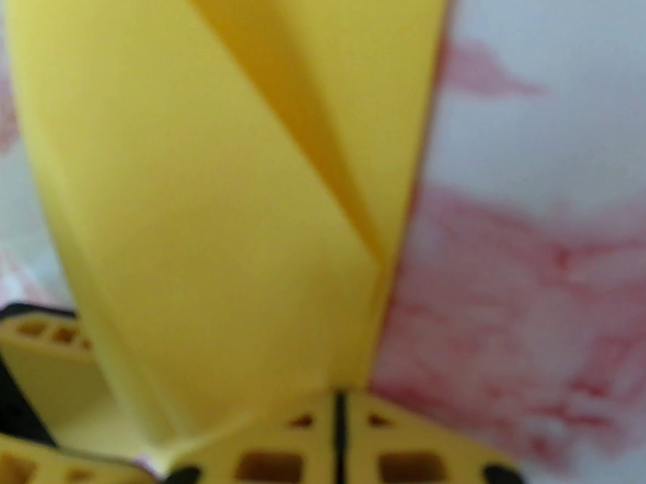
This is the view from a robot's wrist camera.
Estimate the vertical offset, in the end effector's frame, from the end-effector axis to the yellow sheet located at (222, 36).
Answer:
7.1 centimetres up
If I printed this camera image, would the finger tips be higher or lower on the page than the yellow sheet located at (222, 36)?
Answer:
Lower
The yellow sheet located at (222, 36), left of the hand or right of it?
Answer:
Left
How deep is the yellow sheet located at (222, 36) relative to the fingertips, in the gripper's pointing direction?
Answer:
Roughly 2.2 centimetres
